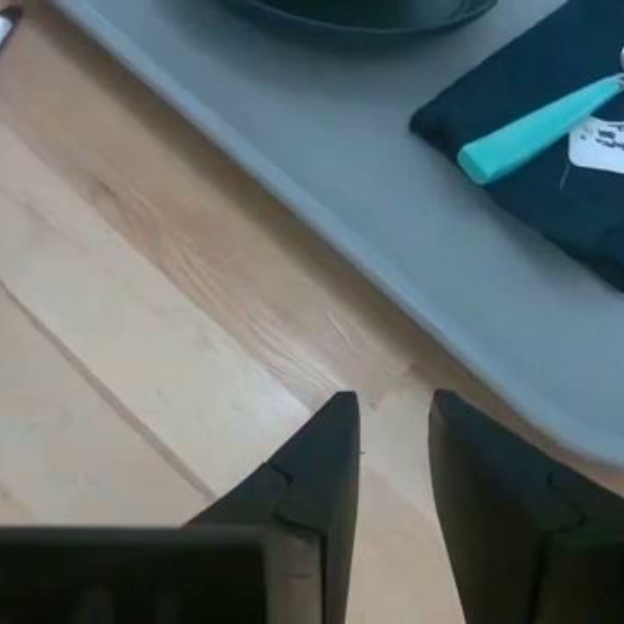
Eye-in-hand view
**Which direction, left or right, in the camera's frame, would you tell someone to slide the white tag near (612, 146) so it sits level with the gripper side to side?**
left

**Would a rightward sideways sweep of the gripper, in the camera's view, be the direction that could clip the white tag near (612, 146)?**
yes

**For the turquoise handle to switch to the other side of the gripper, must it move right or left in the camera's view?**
left

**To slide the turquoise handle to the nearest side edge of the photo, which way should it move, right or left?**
right

